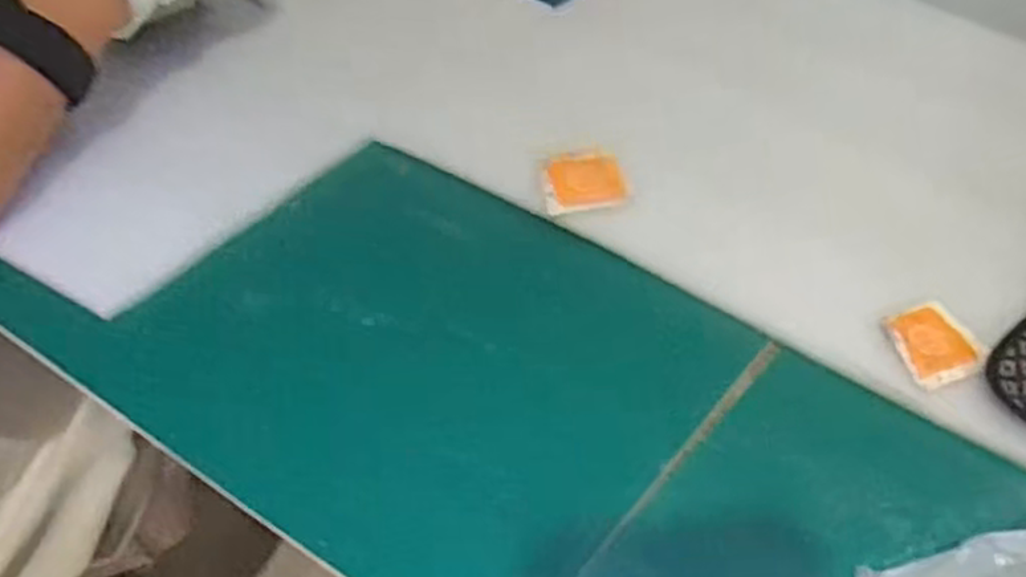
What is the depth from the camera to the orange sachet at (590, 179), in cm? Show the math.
Edge pixels: (542, 188), (623, 174)
True span across the view ≈ 4.6 cm
Apparent span = sqrt((623 - 542)^2 + (188 - 174)^2) = 82 px
Focal length ≈ 930 px
Distance from the camera = focal length * true span / apparent span = 930 * 4.6 / 82 = 52.2 cm
